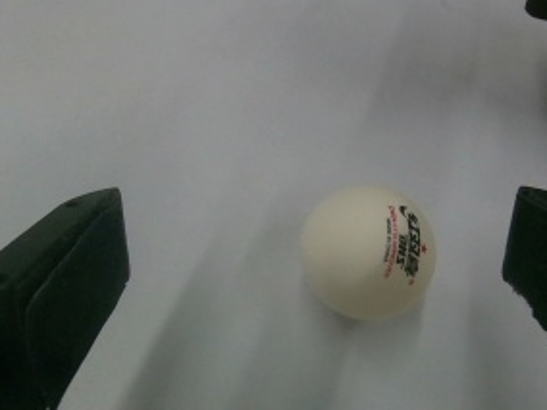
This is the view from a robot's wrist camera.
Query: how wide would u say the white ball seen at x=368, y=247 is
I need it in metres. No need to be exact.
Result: 0.04
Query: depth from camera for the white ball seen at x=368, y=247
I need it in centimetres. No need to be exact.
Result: 11
